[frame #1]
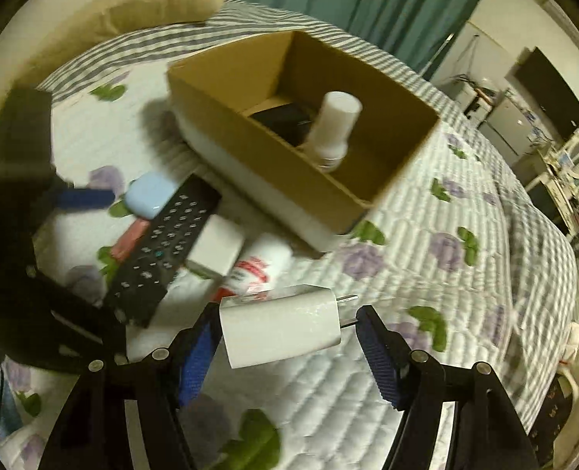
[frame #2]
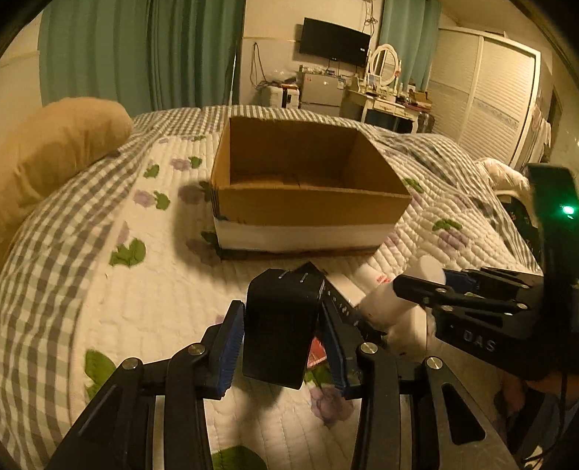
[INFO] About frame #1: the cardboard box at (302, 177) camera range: 15.1 cm
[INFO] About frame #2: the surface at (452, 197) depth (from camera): 31.3 cm
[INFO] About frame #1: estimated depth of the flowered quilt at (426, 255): 22.6 cm
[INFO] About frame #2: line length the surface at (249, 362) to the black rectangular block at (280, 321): 4.0 cm
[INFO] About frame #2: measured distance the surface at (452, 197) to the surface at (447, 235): 9.8 cm
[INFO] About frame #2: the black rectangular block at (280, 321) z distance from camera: 10.7 cm
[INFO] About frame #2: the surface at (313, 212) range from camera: 22.3 cm
